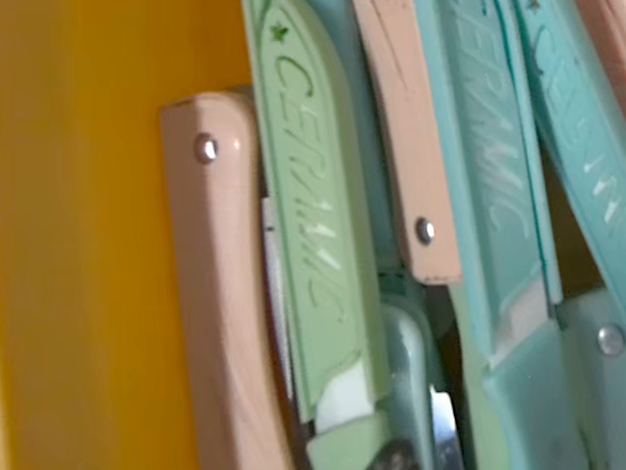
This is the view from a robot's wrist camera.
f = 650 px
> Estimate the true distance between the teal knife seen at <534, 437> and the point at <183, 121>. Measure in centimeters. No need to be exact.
9
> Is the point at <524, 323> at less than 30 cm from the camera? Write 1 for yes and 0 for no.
1
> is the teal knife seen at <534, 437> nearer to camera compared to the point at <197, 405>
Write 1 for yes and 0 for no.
1
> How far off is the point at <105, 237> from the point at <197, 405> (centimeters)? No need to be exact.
4
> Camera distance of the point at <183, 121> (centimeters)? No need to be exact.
15
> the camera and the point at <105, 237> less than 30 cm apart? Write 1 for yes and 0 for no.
1
